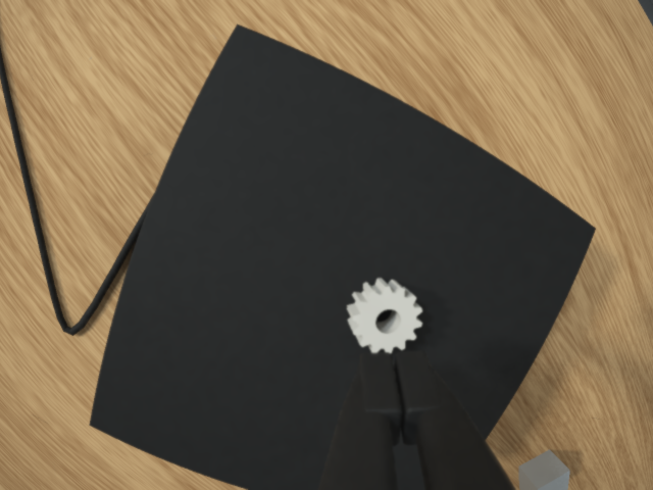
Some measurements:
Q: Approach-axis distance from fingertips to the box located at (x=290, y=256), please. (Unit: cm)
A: 3.4 cm.
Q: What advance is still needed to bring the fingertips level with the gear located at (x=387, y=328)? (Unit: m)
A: 0.029 m.
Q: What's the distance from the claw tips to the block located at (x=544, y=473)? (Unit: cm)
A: 23.4 cm.
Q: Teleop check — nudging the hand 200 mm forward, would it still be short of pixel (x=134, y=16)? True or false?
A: False.
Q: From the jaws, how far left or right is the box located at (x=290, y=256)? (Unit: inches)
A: 1.1 in to the left.
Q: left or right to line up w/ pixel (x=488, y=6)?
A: Right.
